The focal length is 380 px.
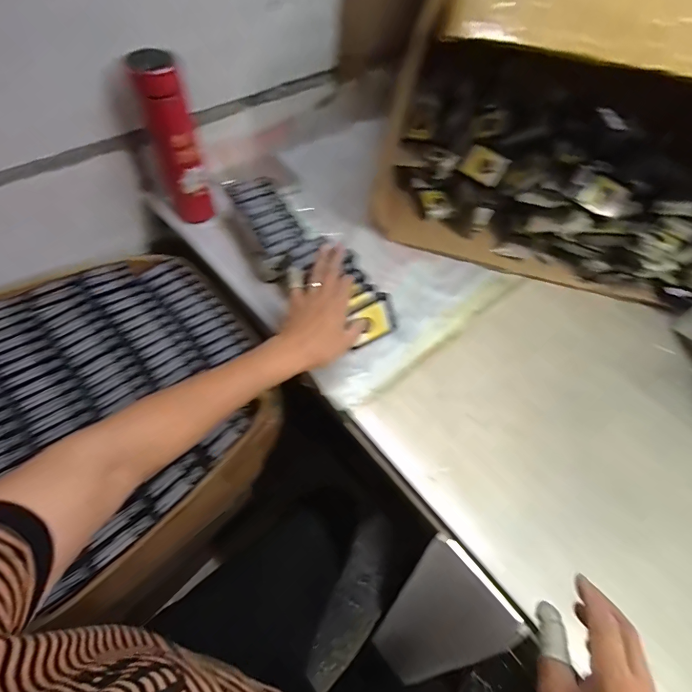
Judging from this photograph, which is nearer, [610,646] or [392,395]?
[610,646]

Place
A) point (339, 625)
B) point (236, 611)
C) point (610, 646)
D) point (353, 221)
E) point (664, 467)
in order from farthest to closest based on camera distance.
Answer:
point (339, 625) > point (236, 611) > point (353, 221) > point (664, 467) > point (610, 646)

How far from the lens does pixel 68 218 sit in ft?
1.888

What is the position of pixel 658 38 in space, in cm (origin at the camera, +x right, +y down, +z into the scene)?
(35.2, -34.6, 43.2)

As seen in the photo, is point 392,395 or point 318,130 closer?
point 392,395

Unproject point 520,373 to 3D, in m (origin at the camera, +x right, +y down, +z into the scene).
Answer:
(0.243, 0.039, 0.536)

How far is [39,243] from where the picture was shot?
23.17 inches

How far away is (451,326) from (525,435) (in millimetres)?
185

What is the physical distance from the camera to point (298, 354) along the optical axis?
43.2 centimetres

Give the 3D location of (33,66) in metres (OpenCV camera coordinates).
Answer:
(-0.486, -0.435, 0.597)

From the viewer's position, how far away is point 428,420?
0.501 meters

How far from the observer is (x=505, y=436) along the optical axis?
0.497 meters

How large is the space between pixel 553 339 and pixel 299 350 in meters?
0.380

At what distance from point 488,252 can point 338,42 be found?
0.472m

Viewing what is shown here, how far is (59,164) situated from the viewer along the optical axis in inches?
20.61

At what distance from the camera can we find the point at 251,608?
771mm

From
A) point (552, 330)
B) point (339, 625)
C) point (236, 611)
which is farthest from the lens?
point (339, 625)

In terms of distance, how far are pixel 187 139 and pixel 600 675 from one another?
706 mm

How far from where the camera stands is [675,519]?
0.454 m

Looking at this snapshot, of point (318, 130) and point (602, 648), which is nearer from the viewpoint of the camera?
point (602, 648)

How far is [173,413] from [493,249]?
569 millimetres

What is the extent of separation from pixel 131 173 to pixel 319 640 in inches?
43.76

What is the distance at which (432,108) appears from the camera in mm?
691
